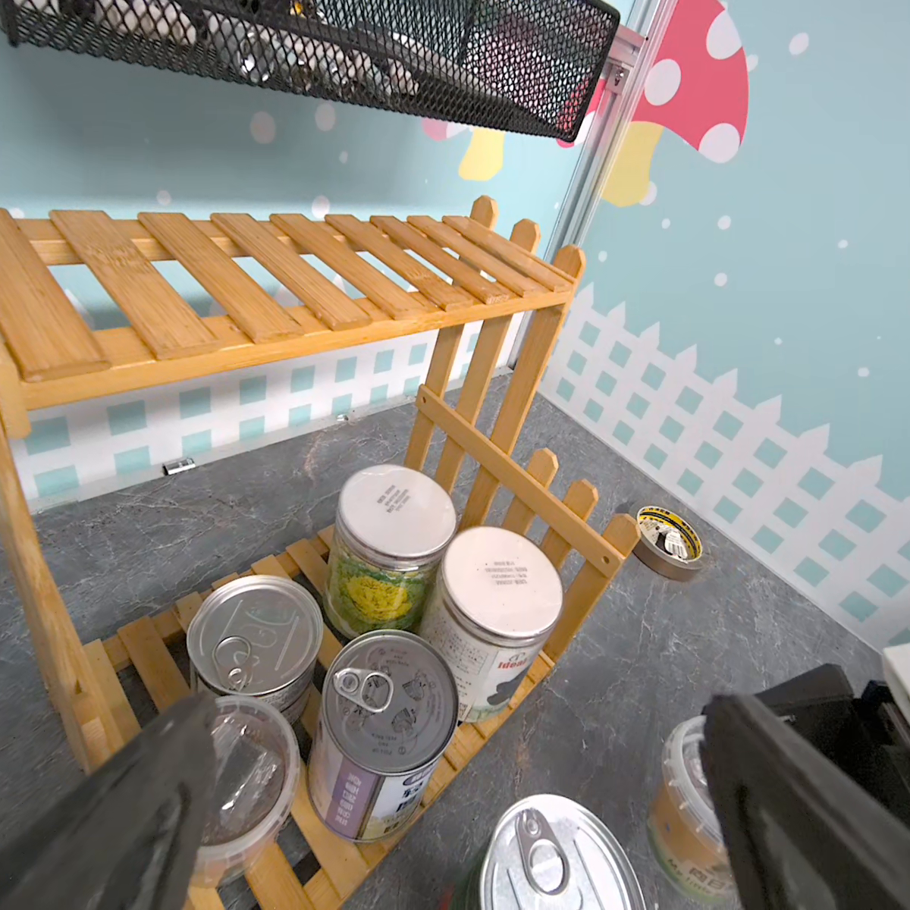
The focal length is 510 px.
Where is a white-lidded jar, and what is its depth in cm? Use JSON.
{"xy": [393, 509], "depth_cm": 35.7}
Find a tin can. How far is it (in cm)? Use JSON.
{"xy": [388, 703], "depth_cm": 27.1}
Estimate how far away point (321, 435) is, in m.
0.587
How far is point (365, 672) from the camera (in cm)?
28.0
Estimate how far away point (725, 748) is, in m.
0.088
